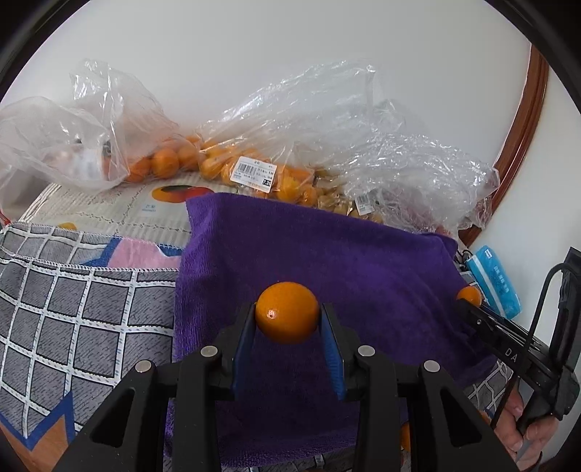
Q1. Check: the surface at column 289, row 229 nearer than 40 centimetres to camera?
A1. yes

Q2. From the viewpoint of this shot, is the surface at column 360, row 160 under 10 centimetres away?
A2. no

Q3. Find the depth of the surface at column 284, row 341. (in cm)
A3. 10.4 centimetres

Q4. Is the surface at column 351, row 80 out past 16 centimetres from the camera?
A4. yes

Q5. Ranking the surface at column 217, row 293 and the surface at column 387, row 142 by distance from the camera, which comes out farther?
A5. the surface at column 387, row 142

